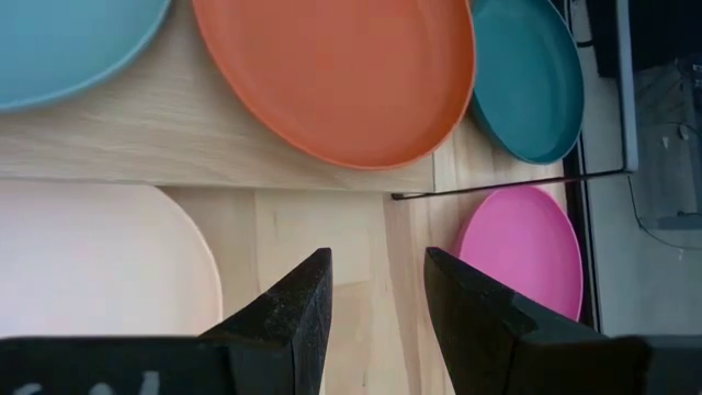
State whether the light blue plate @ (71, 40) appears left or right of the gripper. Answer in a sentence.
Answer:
To line up with the light blue plate @ (71, 40), the gripper must shift left.
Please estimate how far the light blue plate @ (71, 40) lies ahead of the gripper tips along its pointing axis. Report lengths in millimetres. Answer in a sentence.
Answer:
Looking down the gripper's axis, the fingertips are behind the light blue plate @ (71, 40) by 94 millimetres.
